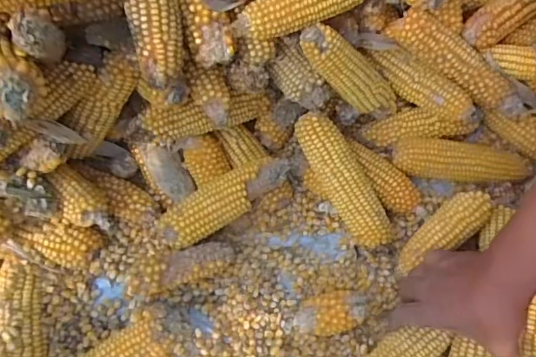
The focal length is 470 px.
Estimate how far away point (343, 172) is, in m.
0.523
